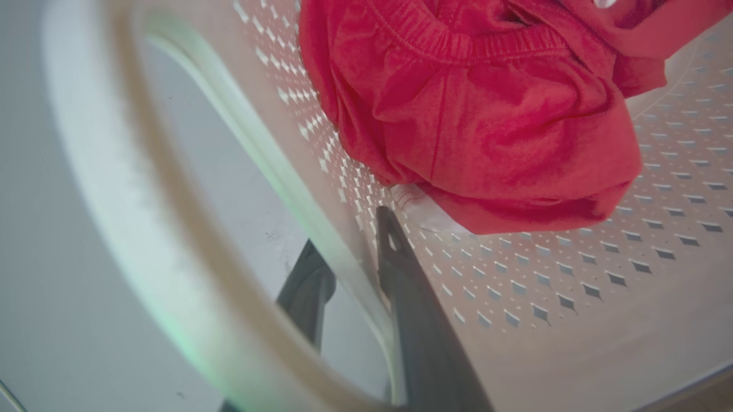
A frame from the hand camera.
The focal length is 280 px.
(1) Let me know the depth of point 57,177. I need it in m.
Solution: approximately 0.293m
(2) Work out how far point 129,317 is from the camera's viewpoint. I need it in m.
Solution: approximately 0.355m
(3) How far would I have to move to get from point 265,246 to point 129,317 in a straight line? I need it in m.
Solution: approximately 0.227m
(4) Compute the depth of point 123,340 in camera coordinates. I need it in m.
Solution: approximately 0.367m
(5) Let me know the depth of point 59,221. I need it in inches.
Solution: approximately 12.2in
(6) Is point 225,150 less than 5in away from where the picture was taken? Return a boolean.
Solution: false
